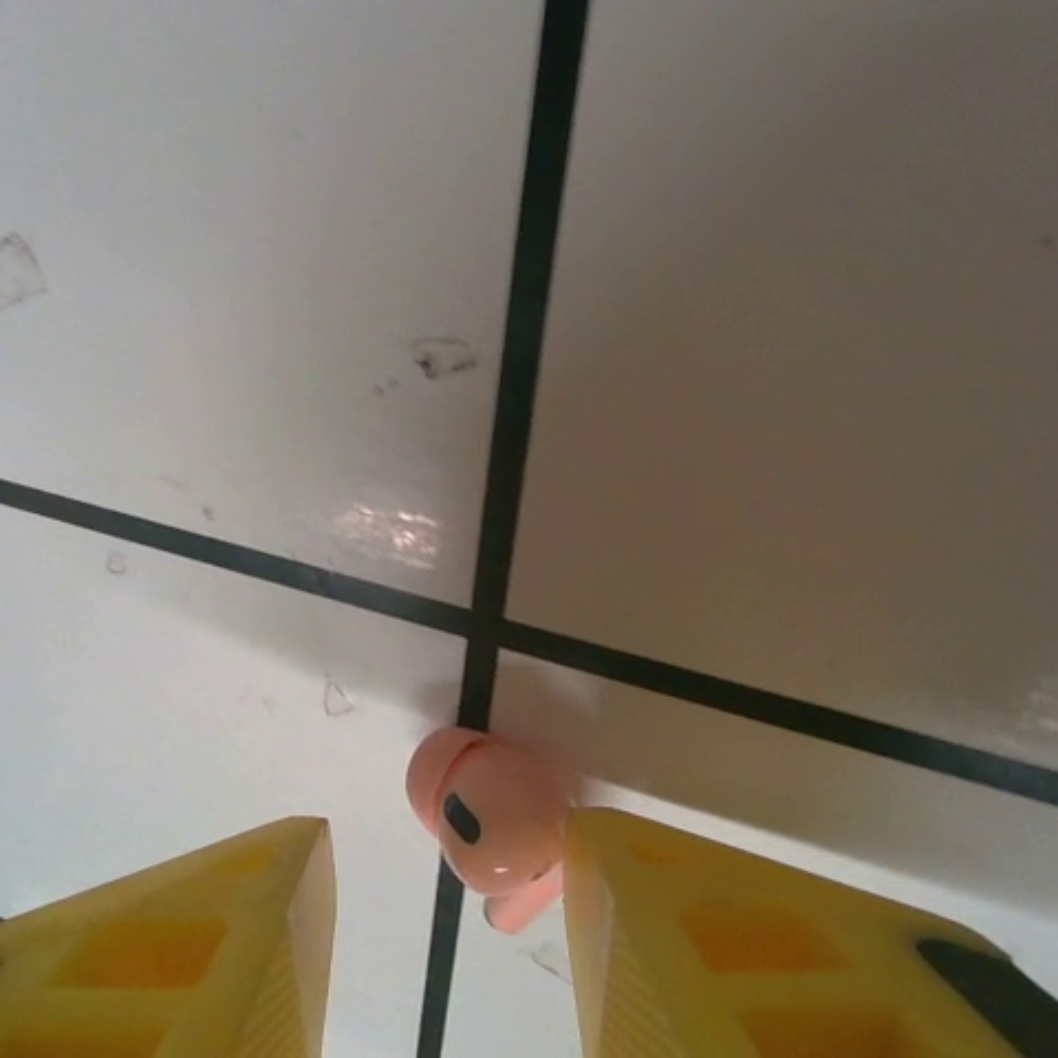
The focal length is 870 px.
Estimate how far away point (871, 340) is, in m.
0.073
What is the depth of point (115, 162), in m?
0.092
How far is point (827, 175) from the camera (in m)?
0.069
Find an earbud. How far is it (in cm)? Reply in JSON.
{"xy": [488, 812], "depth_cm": 9.7}
